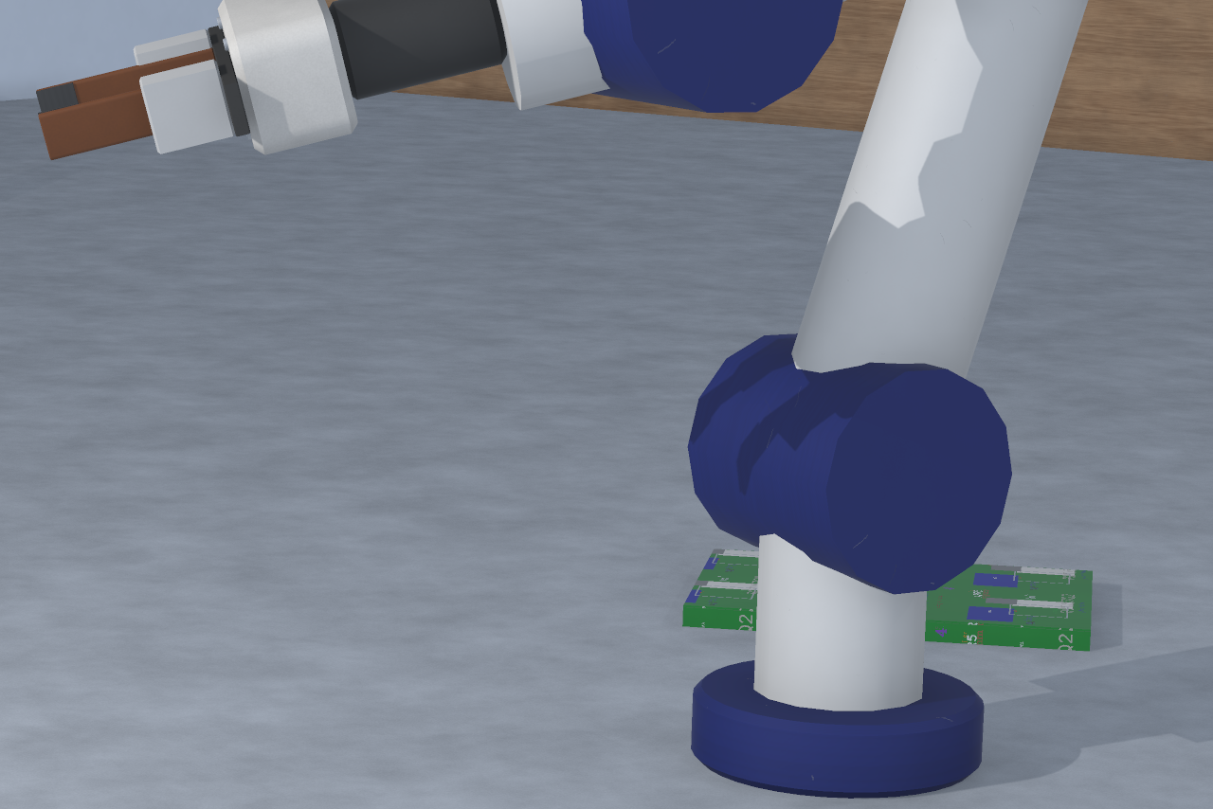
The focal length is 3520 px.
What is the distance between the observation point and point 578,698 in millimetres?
1795

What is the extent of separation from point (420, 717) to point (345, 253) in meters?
1.77

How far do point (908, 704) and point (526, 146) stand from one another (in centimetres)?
298.1

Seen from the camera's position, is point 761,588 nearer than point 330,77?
No

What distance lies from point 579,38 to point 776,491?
301 millimetres

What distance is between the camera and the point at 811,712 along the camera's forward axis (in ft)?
5.39

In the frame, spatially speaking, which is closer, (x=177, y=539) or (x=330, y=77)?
(x=330, y=77)

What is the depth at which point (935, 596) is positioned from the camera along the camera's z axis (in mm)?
1997

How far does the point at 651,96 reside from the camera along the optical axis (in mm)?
1423

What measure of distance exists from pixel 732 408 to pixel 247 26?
363 mm

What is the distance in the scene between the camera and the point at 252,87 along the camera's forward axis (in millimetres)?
1398

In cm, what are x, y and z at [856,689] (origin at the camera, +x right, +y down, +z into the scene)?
(11.7, 13.3, 164.8)

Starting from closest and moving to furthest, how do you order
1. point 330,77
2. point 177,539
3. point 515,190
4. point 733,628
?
point 330,77, point 733,628, point 177,539, point 515,190

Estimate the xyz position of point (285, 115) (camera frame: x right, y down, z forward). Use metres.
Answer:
(-0.128, -0.116, 1.404)

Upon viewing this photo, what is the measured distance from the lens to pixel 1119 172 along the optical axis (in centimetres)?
448.0

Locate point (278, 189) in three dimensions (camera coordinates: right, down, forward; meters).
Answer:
(-0.375, -0.245, 4.017)

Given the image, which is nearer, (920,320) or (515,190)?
(920,320)

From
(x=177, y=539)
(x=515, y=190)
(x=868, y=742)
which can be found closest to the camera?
(x=868, y=742)

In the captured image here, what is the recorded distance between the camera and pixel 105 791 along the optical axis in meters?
1.61

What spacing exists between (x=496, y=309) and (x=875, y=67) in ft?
6.16

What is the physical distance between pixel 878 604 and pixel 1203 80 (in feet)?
10.27

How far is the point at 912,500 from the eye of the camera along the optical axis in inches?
63.80

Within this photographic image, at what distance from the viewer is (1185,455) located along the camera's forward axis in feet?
8.29
